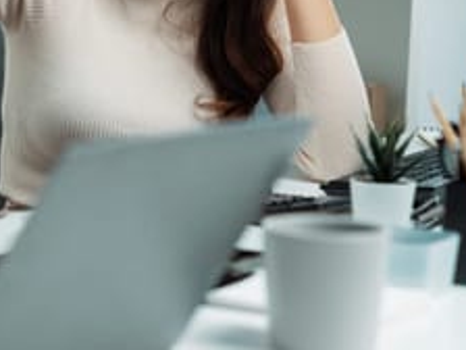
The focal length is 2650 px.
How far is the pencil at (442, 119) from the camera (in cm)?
239.4
